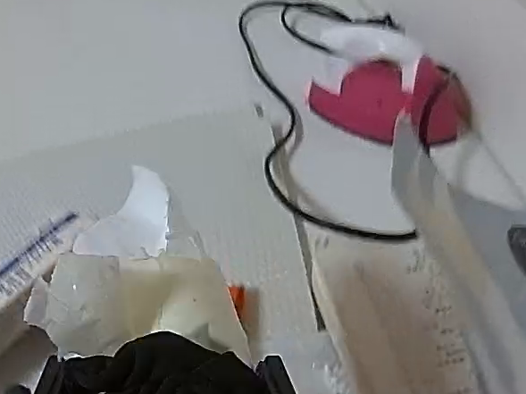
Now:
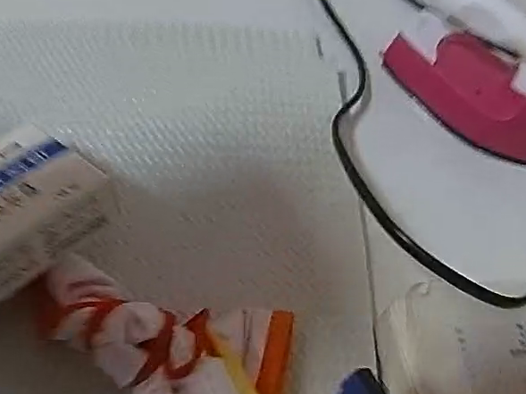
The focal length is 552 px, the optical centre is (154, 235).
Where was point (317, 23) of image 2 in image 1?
[257, 92]
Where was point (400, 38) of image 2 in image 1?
[313, 83]
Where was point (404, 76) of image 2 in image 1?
[324, 109]
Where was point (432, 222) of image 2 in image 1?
[354, 207]
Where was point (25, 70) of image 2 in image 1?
[53, 178]
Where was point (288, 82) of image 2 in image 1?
[236, 142]
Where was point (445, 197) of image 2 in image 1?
[364, 187]
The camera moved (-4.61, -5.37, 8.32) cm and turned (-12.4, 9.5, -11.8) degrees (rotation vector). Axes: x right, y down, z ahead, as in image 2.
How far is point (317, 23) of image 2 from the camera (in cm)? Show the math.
Same point in image 1: (257, 92)
Lens distortion: too large to triangulate
Estimated depth ≈ 26.4 cm
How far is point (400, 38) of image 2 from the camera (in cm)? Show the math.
Same point in image 1: (313, 83)
Lens distortion: too large to triangulate
Estimated depth ≈ 23.6 cm
